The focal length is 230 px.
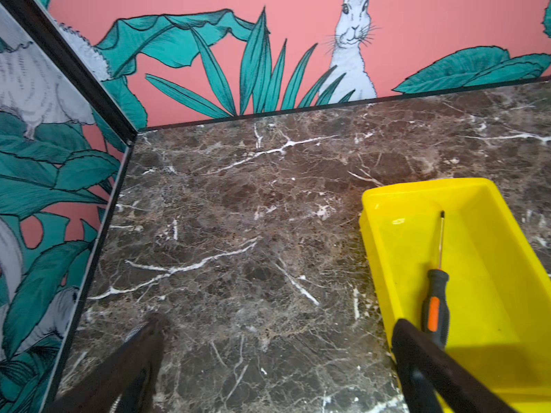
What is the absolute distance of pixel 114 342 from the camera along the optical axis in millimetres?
340

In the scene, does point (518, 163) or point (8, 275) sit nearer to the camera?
point (8, 275)

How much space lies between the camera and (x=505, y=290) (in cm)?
30.3

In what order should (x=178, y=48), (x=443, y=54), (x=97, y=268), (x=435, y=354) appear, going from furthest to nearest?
(x=443, y=54) → (x=178, y=48) → (x=97, y=268) → (x=435, y=354)

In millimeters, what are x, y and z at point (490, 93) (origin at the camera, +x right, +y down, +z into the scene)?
(477, -234, 501)

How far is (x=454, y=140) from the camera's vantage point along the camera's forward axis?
451 mm

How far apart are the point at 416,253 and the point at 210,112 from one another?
49.4 cm

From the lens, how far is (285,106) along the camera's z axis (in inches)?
21.10

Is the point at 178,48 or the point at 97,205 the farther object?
the point at 97,205

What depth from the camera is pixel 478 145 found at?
1.447ft

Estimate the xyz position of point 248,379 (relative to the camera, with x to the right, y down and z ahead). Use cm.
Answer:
(-3.6, 21.0, 30.7)

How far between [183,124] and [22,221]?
12.87 inches

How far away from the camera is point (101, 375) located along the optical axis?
0.219 ft

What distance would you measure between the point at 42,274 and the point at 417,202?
0.586 m

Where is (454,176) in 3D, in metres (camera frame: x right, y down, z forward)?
(0.321, -0.050, 0.411)

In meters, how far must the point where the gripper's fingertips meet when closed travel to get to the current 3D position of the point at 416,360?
0.051

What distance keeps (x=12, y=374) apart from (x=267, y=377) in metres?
0.349

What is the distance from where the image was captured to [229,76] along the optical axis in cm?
47.7

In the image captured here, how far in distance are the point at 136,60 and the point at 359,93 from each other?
1.528 feet

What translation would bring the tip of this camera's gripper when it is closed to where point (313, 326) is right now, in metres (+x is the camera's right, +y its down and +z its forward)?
(0.053, 0.107, 0.231)

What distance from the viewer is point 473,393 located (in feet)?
0.199

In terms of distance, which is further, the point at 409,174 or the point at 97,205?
the point at 97,205

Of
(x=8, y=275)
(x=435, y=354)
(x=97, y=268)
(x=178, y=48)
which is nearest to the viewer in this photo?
(x=435, y=354)

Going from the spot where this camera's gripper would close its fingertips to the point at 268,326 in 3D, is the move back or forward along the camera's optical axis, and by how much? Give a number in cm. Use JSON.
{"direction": "forward", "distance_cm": 23.7}

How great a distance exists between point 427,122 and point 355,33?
0.744ft

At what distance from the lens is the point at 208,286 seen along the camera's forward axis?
364 mm

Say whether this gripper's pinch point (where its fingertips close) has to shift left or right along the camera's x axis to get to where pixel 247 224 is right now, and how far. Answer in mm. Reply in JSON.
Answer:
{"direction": "left", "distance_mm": 49}
